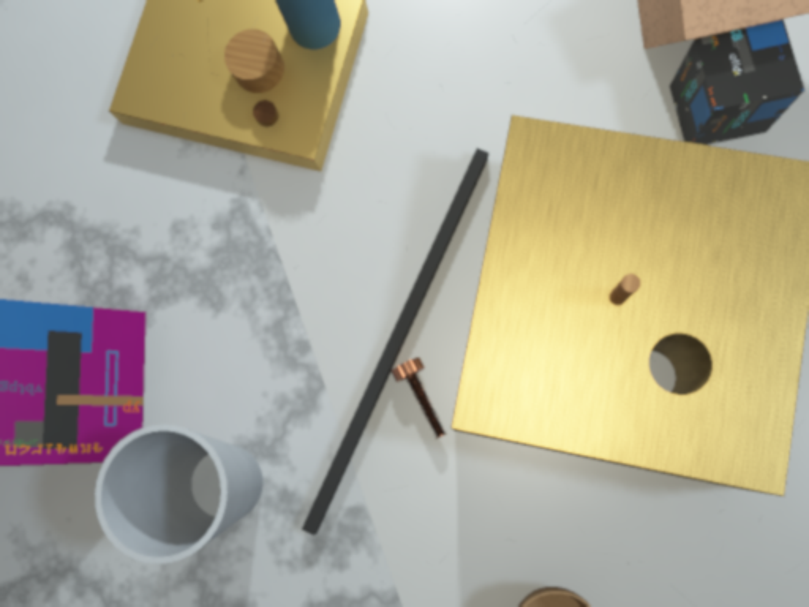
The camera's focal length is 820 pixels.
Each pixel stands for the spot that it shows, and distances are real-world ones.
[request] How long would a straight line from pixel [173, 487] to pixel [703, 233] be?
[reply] about 324 mm
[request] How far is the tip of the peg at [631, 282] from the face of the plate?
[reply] about 38 mm
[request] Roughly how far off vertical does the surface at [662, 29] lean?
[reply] about 0°
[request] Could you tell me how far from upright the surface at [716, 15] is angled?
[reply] about 66°
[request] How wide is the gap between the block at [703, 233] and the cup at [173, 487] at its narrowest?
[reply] about 112 mm
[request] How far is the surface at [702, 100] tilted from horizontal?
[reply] about 89°
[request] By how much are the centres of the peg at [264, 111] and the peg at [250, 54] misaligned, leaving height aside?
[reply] about 32 mm
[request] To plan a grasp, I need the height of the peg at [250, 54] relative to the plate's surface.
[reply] about 20 mm
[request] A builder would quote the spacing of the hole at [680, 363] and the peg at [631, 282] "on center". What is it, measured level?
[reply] about 45 mm
